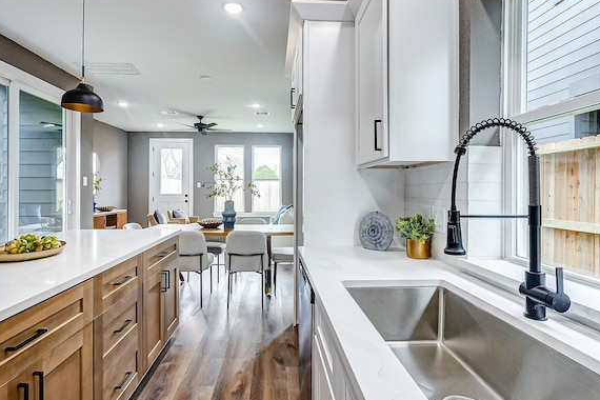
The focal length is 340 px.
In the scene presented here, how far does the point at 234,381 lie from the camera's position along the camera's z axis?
2220 millimetres

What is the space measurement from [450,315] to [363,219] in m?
0.76

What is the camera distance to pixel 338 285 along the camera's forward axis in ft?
3.94

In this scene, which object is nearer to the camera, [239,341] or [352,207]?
[352,207]

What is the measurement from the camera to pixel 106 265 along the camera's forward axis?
5.12ft

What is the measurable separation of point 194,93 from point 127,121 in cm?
280

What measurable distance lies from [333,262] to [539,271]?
818mm

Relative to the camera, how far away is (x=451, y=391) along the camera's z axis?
3.25 ft

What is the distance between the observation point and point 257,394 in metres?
2.09

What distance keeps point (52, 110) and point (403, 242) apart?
13.4 ft

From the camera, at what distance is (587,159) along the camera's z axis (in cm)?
103

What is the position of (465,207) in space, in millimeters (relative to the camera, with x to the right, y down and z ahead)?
(669, 31, 1391)

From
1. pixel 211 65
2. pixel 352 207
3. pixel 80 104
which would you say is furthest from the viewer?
pixel 211 65

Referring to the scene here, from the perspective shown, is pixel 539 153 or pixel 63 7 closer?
pixel 539 153

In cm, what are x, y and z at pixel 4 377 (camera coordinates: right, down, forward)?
(-86, 52, 98)

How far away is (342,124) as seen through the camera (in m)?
1.94

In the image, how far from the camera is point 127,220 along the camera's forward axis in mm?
7898

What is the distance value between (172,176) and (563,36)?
311 inches

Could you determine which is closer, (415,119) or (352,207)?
(415,119)

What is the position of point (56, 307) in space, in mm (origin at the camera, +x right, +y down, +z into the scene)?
(-873, 386, 1210)

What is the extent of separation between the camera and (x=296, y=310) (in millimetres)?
3109

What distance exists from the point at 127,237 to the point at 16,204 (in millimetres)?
1824

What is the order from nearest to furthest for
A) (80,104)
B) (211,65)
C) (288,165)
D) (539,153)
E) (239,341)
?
(539,153) → (80,104) → (239,341) → (211,65) → (288,165)
